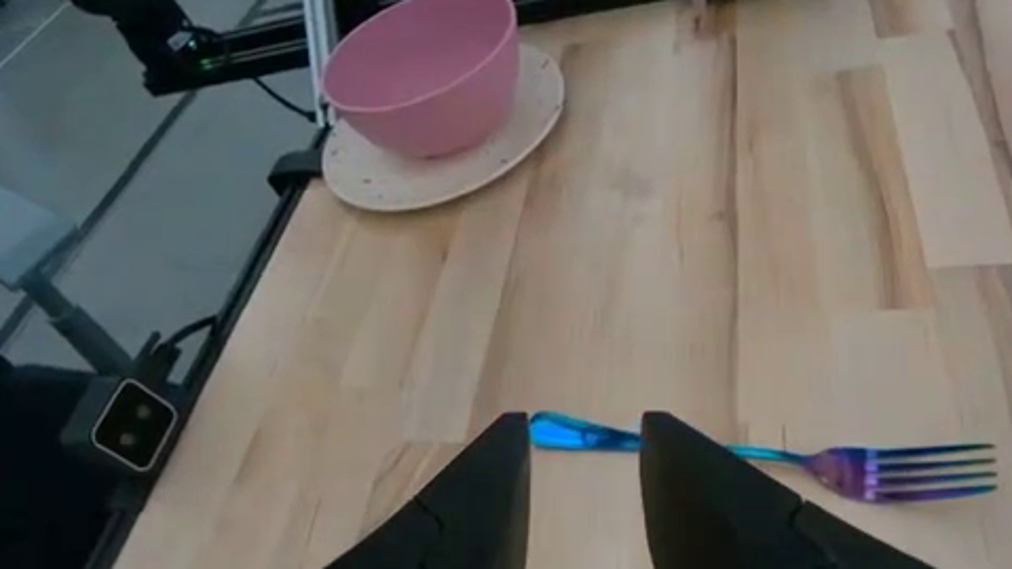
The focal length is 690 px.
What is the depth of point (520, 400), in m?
0.375
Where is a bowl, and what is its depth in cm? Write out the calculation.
Position in the image: (423, 64)
Edge pixels: (333, 103), (516, 51)
Size in the image = √((516 − 333)² + (103 − 51)²) = 190 px
True size ≈ 13.9 cm
Distance from the camera = focal length × true size ÷ size in the image = 690 × 13.9 ÷ 190 = 50.5 cm
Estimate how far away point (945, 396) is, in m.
0.312
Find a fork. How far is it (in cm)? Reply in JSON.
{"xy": [907, 474], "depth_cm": 29.2}
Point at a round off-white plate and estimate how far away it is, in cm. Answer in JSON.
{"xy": [381, 180], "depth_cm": 52.3}
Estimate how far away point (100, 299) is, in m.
2.090
